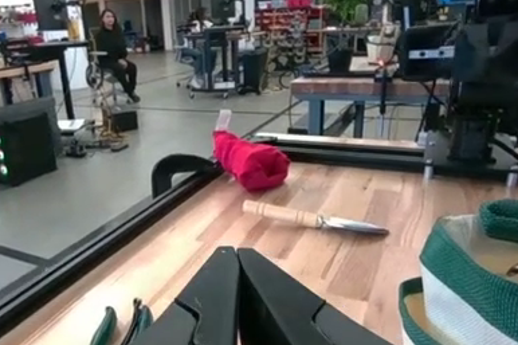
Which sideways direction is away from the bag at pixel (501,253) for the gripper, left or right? left
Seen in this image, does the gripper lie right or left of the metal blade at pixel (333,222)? left
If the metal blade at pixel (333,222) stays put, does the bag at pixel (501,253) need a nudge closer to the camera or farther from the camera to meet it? farther
